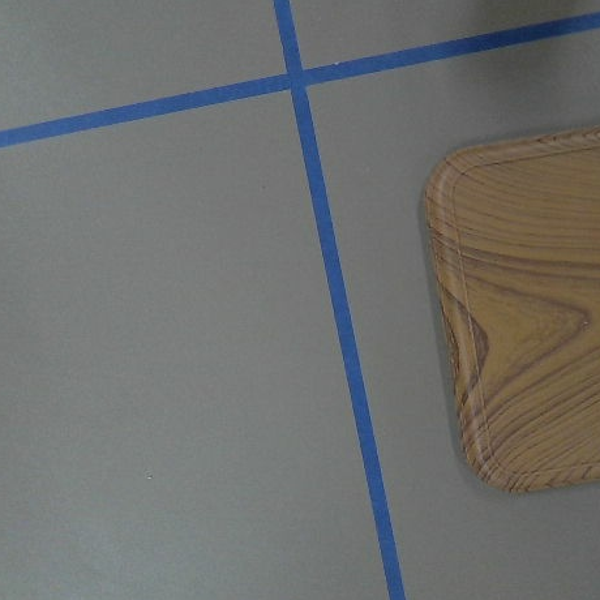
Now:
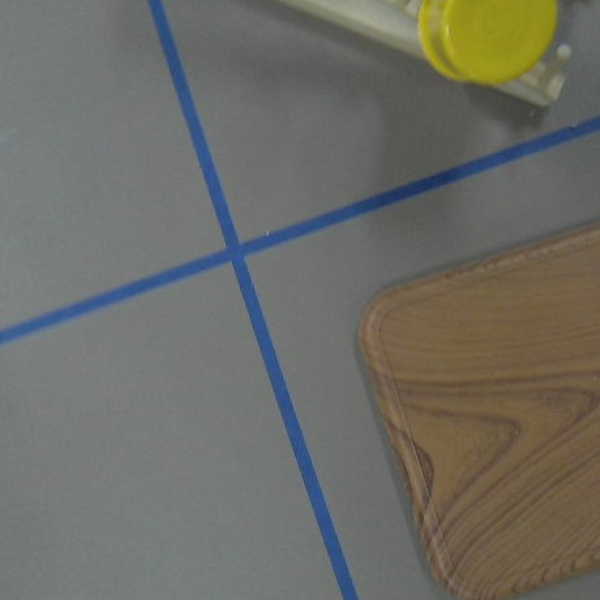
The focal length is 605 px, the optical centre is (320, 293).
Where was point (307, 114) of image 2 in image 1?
out of view
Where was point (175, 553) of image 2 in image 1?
[191, 402]
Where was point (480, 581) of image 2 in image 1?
[518, 471]
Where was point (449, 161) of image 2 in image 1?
[560, 8]
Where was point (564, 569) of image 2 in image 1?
out of view
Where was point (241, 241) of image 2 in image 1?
[305, 68]
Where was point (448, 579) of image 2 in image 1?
[482, 463]
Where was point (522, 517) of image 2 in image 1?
[574, 412]
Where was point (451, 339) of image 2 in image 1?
[532, 211]
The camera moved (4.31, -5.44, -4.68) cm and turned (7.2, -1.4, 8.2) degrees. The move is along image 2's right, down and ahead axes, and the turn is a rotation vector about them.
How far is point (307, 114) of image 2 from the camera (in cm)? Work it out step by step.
In image 1: out of view, so can't triangulate
Depth by eye ~ 45.7 cm
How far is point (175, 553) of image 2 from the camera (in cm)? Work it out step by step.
In image 1: (191, 402)
Lens distortion: small
Corrected for the turn = (191, 402) rotated by (-7.2, 1.4, -8.2) degrees = (225, 499)
Shift in y = 499 - 553 = -54 px
Pixels from centre = 499 - 293 = 206 px
Depth = (focal length * move down - pixels from centre * move ahead) / shift = (605 * (-5.44) - 206 * (-4.68)) / (-54) = (-3291.2 - (-964.08)) / (-54) = -2327.12 / (-54) = 43.1 cm
